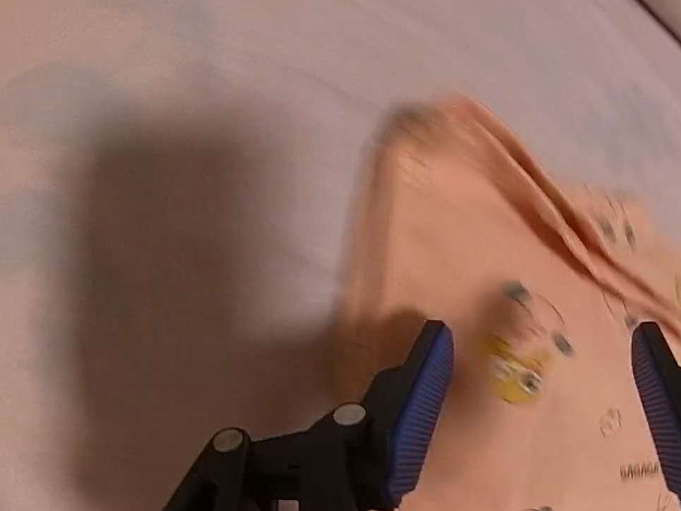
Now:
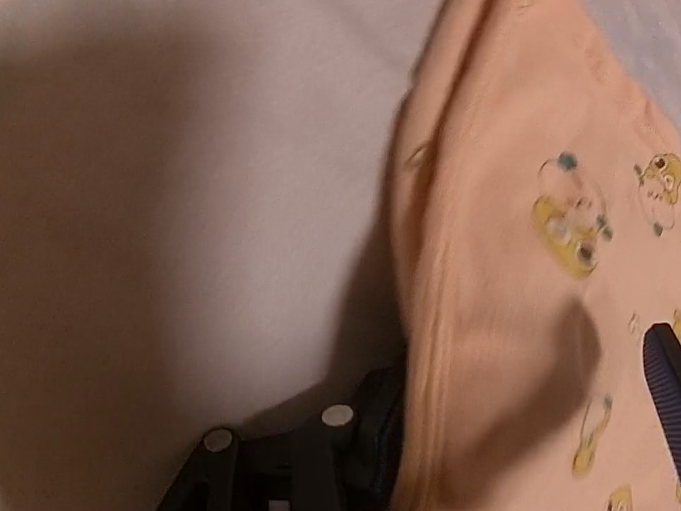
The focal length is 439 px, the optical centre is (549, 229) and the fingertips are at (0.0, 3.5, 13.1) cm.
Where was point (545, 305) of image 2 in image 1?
[484, 439]
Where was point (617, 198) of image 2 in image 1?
[576, 308]
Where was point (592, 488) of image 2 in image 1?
out of view
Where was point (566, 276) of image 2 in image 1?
[512, 406]
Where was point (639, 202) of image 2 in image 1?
[605, 302]
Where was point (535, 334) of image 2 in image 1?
[475, 464]
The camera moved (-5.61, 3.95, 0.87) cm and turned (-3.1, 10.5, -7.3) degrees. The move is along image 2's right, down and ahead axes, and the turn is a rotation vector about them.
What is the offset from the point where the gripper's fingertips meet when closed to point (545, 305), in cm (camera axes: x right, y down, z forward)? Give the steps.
In image 1: (484, 439)
Lens distortion: noticeable, but triangulation still works here
Without the rotation = (484, 439) rotated by (3.1, -10.5, 7.3) degrees = (375, 405)
Parallax in x = 375 − 545 = -170 px
Pixels from centre = 375 − 549 = -174 px
Depth = (focal length × move right − pixels from centre × move ahead) ÷ parallax = (439 × (-5.61) − (-174) × 0.87) ÷ (-170) = (-2462.79 − (-151.38)) ÷ (-170) = -2311.41 ÷ (-170) = 13.6 cm
Right of the camera = (x − centre x) × depth ÷ focal length = (545 − 549) × 13.6 ÷ 439 = -0.1 cm
Down from the camera = (y − centre y) × depth ÷ focal length = (305 − 229) × 13.6 ÷ 439 = 2.4 cm
From the fingertips = (right, down, depth) − fingertips = (-0.1, 2.4, 13.6) − (0.0, 3.5, 13.1) = (-0.1, -1.1, 0.5) cm
Between the fingers? maybe
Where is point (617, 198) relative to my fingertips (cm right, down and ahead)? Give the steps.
In image 1: (576, 308)
Lens distortion: small
Without the rotation = (576, 308) rotated by (3.1, -10.5, 7.3) degrees = (487, 282)
Parallax in x = 487 − 617 = -130 px
Pixels from centre = 487 − 549 = -62 px
Depth = (focal length × move right − pixels from centre × move ahead) ÷ parallax = (439 × (-5.61) − (-62) × 0.87) ÷ (-130) = (-2462.79 − (-53.94)) ÷ (-130) = -2408.85 ÷ (-130) = 18.5 cm
Right of the camera = (x − centre x) × depth ÷ focal length = (617 − 549) × 18.5 ÷ 439 = 2.9 cm
Down from the camera = (y − centre y) × depth ÷ focal length = (198 − 229) × 18.5 ÷ 439 = -1.3 cm
From the fingertips = (right, down, depth) − fingertips = (2.9, -1.3, 18.5) − (0.0, 3.5, 13.1) = (2.9, -4.8, 5.4) cm
Between the fingers? no
